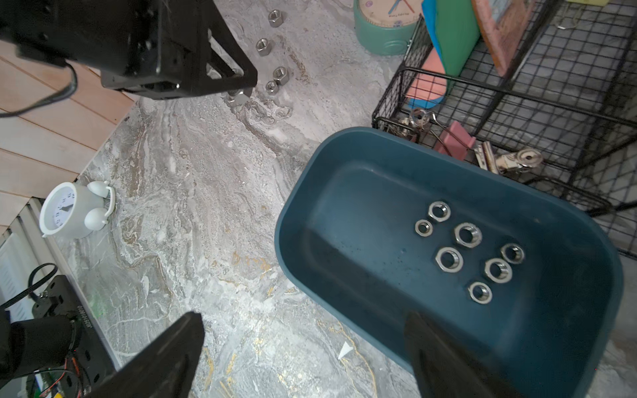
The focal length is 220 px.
**Question:** Check whether the dark teal storage box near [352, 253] sits less than 40 centimeters away from the jaw tips.
A. No
B. Yes
**Answer:** B

**Question:** Check whether the silver nut near [264, 47] sits less than 20 centimeters away from the jaw tips.
A. No
B. Yes
**Answer:** A

